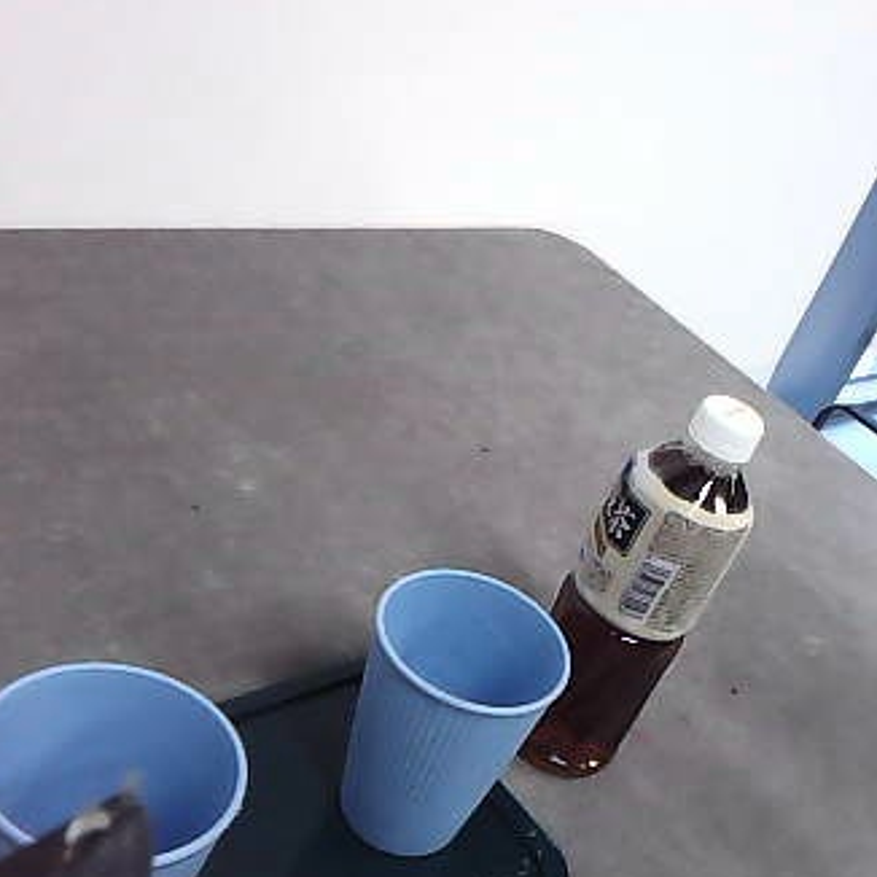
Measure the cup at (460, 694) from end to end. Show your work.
Real size ~ 12.4 cm
Opposite edges: (429, 850), (485, 576)
Apparent size = sqrt((485 - 429)**2 + (850 - 576)**2) = 280 px
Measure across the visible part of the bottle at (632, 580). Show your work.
Real size ~ 6.2 cm
Opposite edges: (581, 549), (696, 619)
Apparent size = sqrt((696 - 581)**2 + (619 - 549)**2) = 135 px
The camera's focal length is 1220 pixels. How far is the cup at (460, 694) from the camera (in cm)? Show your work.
Distance from the camera = focal length * real size / apparent size = 1220 * 12.4 / 280 = 54.0 cm
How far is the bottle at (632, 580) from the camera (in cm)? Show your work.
Distance from the camera = focal length * real size / apparent size = 1220 * 6.2 / 135 = 56.0 cm
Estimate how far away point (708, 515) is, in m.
0.53
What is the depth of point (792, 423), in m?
1.10
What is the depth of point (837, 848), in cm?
66.8
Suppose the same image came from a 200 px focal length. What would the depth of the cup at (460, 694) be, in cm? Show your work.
Distance from the camera = focal length * real size / apparent size = 200 * 12.4 / 280 = 8.9 cm
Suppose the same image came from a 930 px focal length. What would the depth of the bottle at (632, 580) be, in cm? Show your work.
Distance from the camera = focal length * real size / apparent size = 930 * 6.2 / 135 = 42.7 cm
